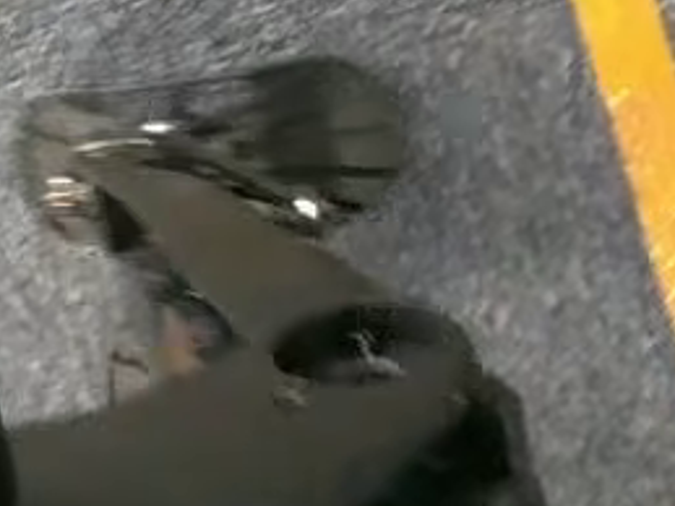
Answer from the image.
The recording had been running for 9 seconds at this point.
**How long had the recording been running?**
9 seconds

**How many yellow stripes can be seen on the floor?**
There is one yellow stripe.

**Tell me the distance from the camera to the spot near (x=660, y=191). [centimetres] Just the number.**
34

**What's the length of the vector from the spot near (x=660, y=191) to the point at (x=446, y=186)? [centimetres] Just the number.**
6

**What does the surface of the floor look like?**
It is a mottled, speckled grey.

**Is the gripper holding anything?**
No object can be clearly seen in the gripper.

